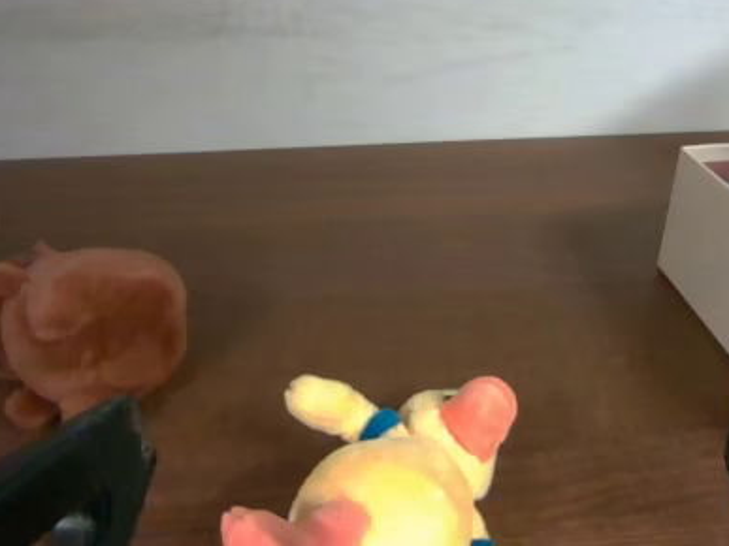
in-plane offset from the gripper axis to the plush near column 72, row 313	17.5 cm left, 9.8 cm down
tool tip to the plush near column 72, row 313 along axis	16.4 cm
